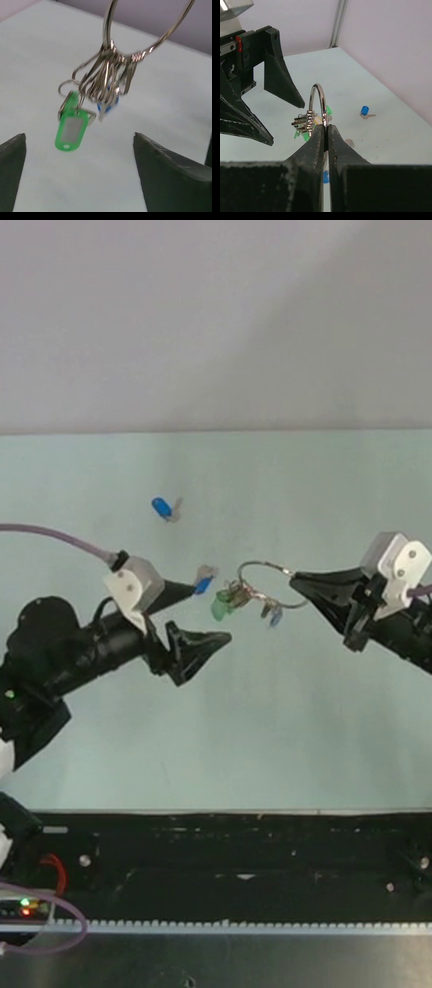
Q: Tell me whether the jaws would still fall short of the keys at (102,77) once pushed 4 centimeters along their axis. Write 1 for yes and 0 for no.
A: 0
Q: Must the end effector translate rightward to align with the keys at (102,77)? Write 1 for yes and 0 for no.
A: 1
